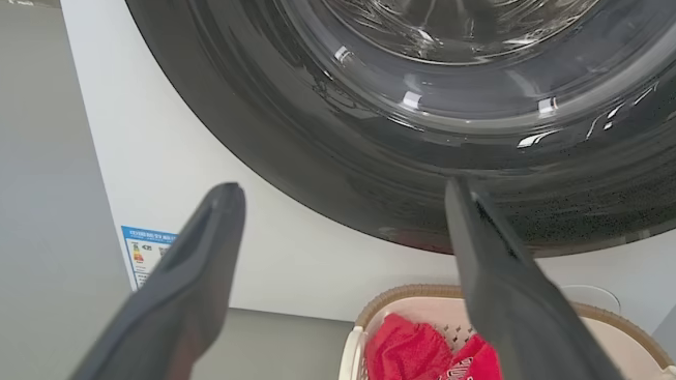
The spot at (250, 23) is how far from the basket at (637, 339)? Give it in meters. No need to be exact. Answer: 0.43 m
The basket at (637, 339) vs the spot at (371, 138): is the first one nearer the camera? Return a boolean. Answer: False
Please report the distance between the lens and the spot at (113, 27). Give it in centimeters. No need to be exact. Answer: 36 cm
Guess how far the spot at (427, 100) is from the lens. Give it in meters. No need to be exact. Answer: 0.38 m
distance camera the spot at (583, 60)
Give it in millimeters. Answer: 355 mm
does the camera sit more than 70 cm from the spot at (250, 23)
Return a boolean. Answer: False
